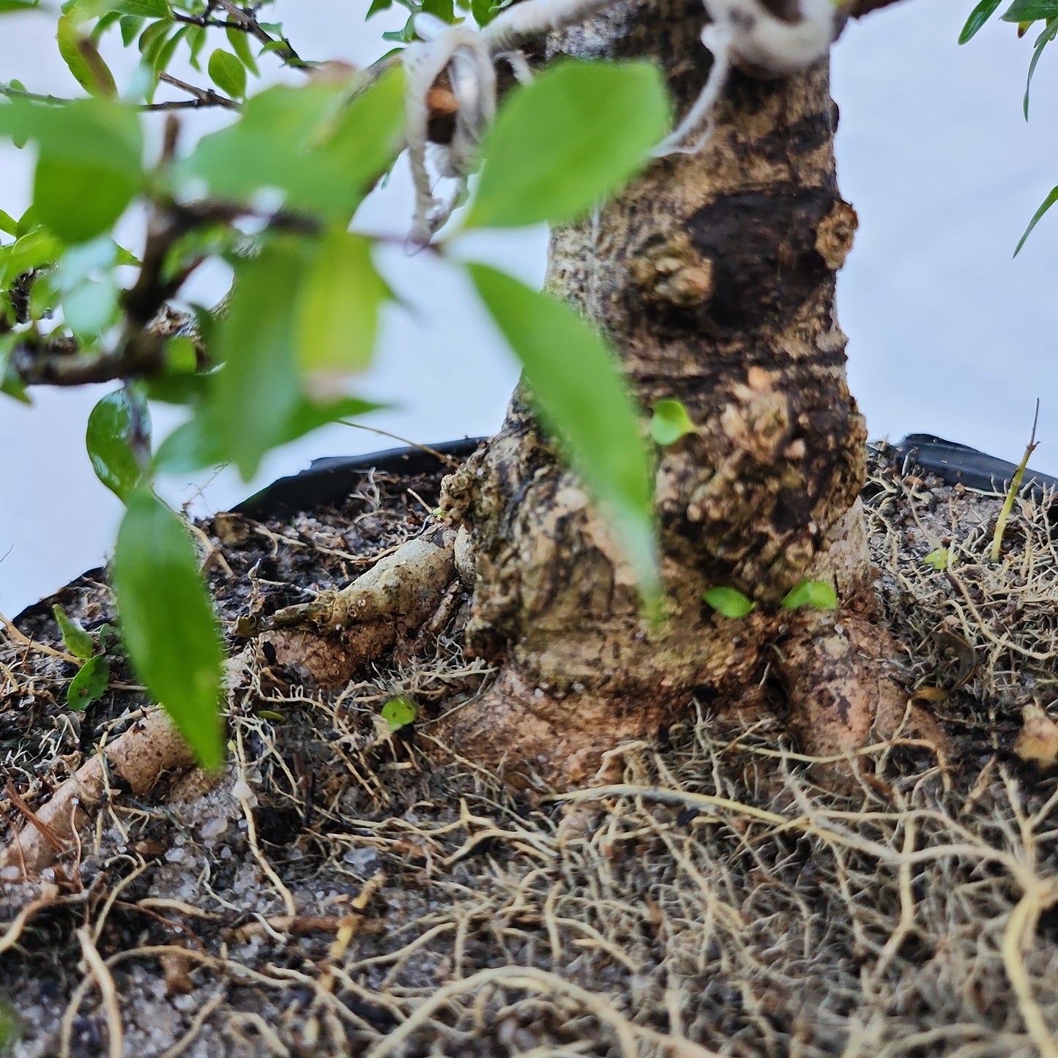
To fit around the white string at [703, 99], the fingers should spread 0.3 centimetres.
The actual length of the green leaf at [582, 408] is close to 3.4 centimetres.
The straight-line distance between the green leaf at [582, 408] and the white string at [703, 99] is 8.4 centimetres.
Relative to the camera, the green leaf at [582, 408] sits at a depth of 10.5 centimetres.
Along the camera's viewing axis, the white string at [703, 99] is 16.8 centimetres out.
